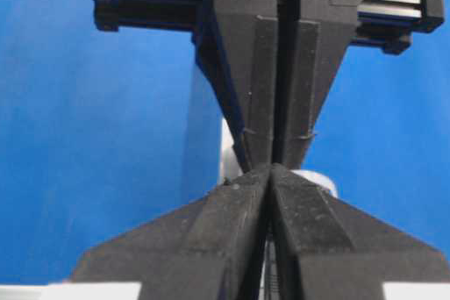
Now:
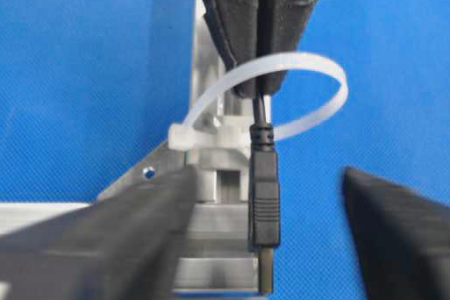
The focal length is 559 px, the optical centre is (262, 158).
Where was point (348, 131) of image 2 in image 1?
hidden
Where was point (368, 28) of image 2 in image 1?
[354, 158]
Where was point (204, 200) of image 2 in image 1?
hidden
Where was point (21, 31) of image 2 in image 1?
[81, 159]
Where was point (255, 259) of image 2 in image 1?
out of view
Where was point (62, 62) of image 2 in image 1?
[113, 183]
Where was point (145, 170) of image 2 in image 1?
hidden
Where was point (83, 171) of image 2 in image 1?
hidden
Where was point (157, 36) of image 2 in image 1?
[188, 164]
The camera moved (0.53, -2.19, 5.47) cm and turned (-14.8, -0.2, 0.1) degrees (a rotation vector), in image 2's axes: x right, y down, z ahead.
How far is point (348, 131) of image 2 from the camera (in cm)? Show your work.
Same point in image 1: hidden, so can't triangulate
Estimated depth ≈ 22.5 cm
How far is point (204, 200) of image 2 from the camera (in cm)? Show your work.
Same point in image 1: hidden, so can't triangulate
Estimated depth ≈ 17.6 cm
